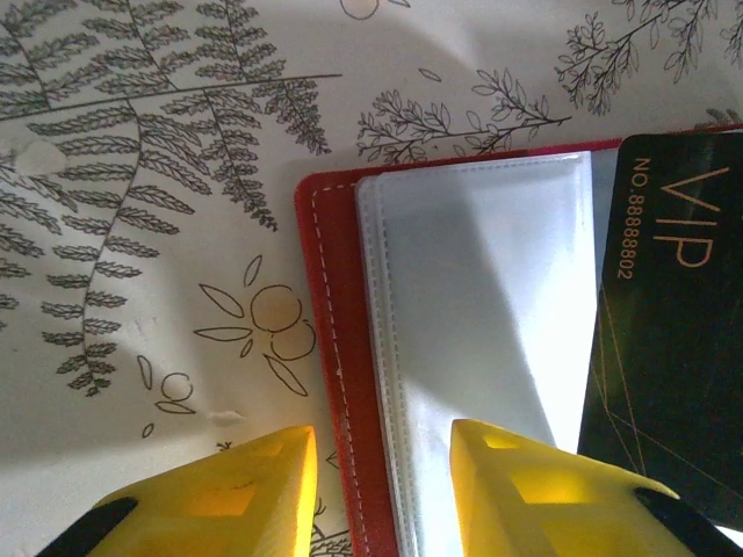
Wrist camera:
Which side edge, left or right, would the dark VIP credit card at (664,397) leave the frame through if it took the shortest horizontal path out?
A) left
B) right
B
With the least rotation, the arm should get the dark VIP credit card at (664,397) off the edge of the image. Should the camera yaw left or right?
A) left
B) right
A
